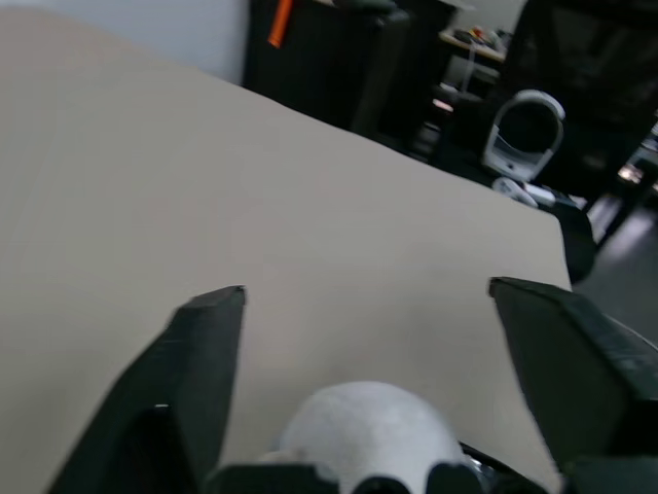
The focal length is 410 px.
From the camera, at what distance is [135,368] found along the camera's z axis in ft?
0.210

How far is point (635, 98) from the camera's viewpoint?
37.05 inches

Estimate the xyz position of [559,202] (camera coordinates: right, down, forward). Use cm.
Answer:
(61.3, -13.5, 105.5)

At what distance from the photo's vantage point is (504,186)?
1.017 m

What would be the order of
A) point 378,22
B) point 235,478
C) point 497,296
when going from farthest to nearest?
point 378,22 > point 497,296 > point 235,478

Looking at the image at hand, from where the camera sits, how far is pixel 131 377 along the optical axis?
0.063 meters

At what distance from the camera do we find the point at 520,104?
98.7 cm

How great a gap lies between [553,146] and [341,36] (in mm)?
588

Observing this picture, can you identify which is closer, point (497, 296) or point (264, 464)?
point (264, 464)

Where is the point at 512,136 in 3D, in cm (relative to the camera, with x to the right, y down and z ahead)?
(47.3, -30.1, 102.4)

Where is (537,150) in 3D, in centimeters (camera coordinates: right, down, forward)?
(53.7, -26.4, 102.3)

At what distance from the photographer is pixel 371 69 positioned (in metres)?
0.951

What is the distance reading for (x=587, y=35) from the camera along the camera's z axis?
3.050ft

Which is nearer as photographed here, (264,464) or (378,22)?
(264,464)

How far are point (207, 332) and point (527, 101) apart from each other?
111.2cm

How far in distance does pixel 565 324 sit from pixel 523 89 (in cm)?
112.1

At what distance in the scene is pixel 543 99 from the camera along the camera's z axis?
0.966 metres

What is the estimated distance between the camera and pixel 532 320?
3.34 inches

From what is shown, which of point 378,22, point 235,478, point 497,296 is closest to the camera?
point 235,478

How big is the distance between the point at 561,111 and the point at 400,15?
1.499 ft

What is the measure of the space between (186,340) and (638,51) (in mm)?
1221

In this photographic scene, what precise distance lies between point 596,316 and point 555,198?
114.3cm
